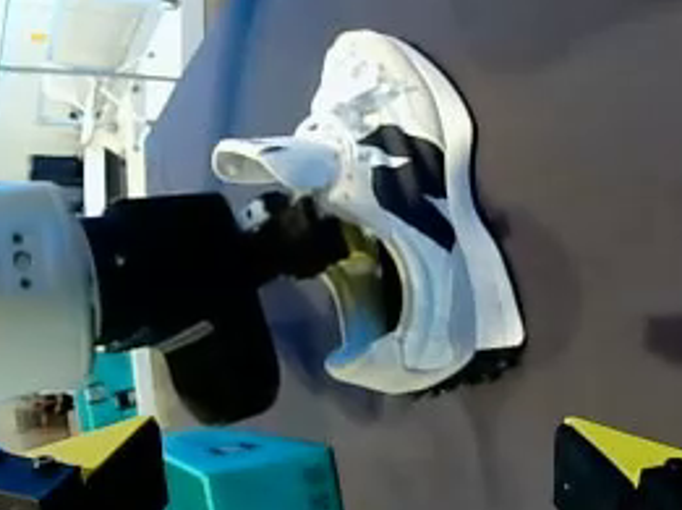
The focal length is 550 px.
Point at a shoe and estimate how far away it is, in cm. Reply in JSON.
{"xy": [380, 153], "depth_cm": 34.2}
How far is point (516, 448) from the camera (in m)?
0.349
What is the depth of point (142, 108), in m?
3.703
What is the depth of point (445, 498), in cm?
40.3
